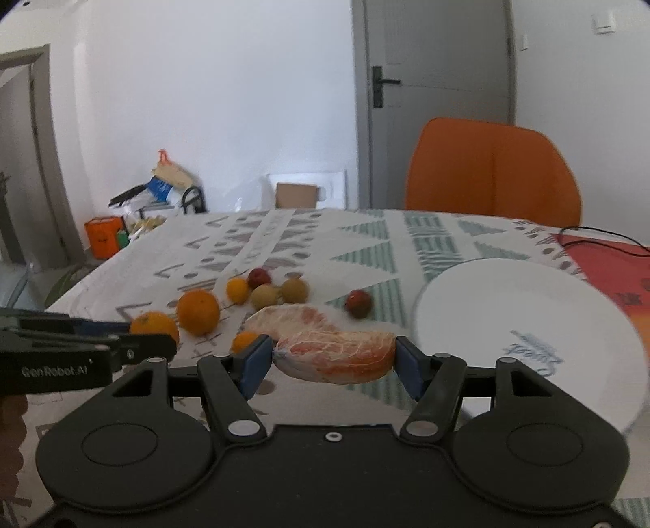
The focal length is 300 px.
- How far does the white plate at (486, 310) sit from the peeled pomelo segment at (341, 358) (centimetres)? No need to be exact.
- 18 centimetres
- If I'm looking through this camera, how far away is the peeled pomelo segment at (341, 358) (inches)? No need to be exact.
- 5 inches
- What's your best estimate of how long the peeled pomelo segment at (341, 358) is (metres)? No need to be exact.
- 0.05 metres
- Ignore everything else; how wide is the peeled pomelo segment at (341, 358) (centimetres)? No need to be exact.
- 2 centimetres
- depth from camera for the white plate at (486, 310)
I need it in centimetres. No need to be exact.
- 24 centimetres
